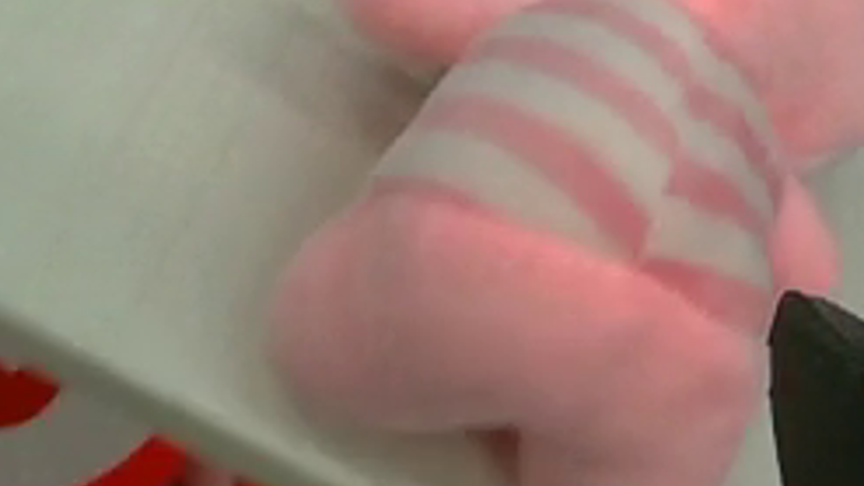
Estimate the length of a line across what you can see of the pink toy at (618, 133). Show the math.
Physical size: about 11.0 cm
Endpoints: (343, 0), (831, 236)
Size in pixels = sqrt((831 - 343)^2 + (236 - 0)^2) = 542 px
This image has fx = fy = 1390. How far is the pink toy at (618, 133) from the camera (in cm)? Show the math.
Distance from the camera = focal length * physical size / size in pixels = 1390 * 11.0 / 542 = 28.2 cm
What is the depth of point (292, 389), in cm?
27.1
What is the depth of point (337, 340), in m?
0.250
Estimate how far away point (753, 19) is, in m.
0.268
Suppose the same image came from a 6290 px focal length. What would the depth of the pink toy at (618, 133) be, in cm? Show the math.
Distance from the camera = focal length * physical size / size in pixels = 6290 * 11.0 / 542 = 127.7 cm
